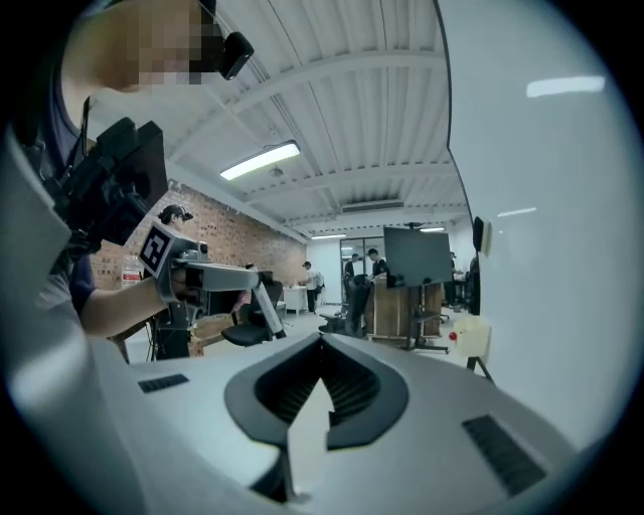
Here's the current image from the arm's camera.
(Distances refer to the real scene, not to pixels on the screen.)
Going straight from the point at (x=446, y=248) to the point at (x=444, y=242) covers 0.095 m.
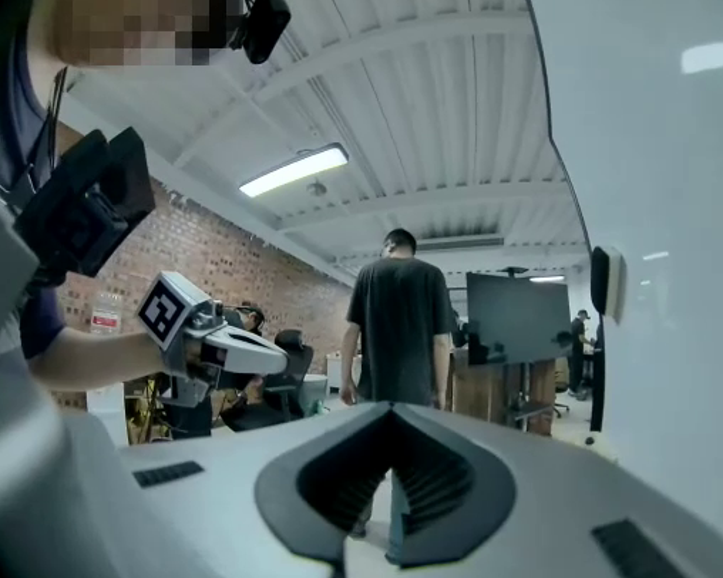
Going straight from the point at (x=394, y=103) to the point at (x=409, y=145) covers 0.464 m.
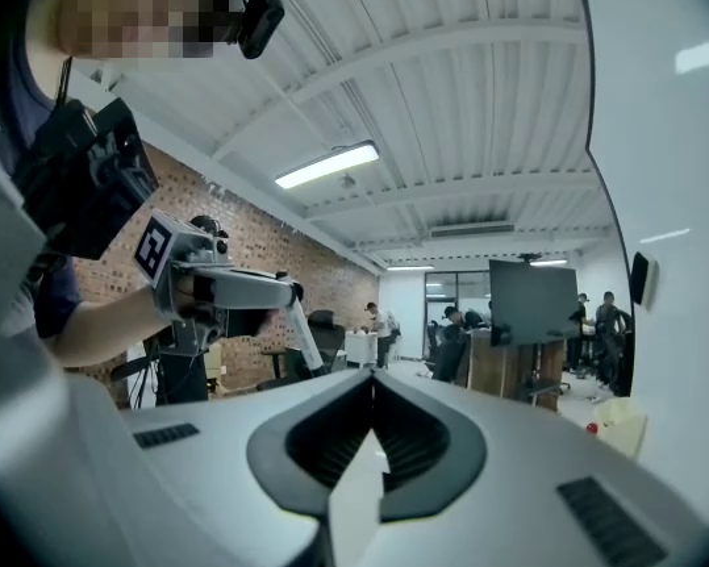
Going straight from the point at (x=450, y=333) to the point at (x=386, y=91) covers 2.133 m.
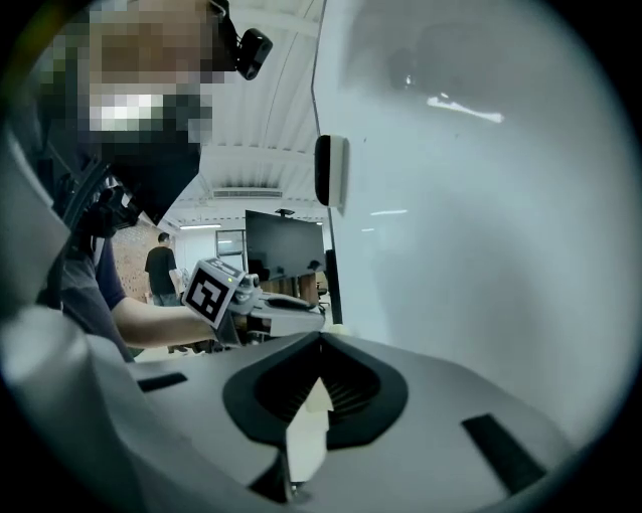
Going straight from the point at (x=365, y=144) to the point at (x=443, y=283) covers 0.146 m.
